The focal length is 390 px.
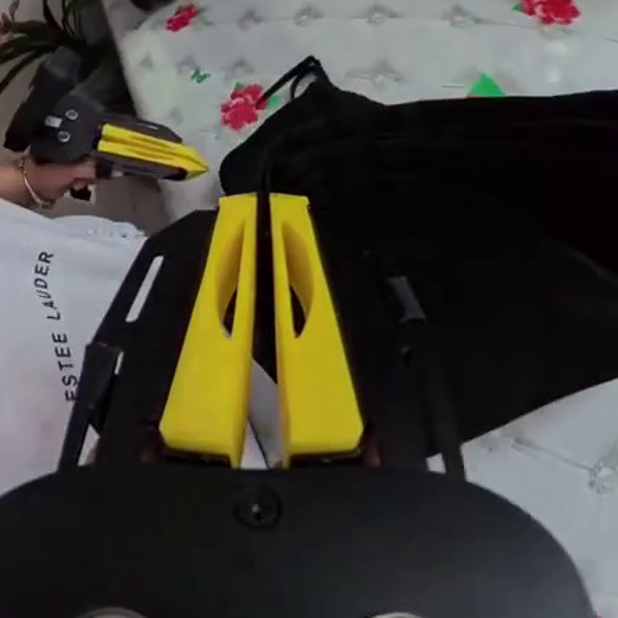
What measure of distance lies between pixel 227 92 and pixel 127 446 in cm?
64.0

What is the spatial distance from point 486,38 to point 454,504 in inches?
22.56

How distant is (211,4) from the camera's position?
62.3 cm

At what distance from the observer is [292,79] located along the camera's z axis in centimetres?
52.5

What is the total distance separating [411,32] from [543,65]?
19.6cm

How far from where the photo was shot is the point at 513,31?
40.5 centimetres

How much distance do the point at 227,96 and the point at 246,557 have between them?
2.140 ft

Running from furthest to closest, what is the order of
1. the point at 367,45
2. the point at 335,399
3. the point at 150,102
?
the point at 150,102
the point at 367,45
the point at 335,399

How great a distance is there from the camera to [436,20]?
0.45 m

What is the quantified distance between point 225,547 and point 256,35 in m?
0.73

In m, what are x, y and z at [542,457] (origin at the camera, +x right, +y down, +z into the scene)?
(0.233, 0.158, 0.354)

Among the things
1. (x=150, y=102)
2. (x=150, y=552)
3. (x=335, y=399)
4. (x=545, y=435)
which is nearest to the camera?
(x=150, y=552)

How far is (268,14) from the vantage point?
1.843 ft

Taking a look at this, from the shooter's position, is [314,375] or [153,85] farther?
[153,85]

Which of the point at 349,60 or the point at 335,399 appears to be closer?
the point at 335,399

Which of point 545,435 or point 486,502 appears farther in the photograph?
point 545,435

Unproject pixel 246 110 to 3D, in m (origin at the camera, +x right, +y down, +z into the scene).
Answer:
(-0.093, -0.306, 0.545)

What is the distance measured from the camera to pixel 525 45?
39.8 cm

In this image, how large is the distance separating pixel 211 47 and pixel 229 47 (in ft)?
0.15

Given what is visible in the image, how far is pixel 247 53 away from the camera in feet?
1.85

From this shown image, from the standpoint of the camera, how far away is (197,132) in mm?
570

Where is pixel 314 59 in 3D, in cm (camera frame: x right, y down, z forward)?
(2.0, -37.5, 51.2)

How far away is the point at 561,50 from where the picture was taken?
1.245 ft
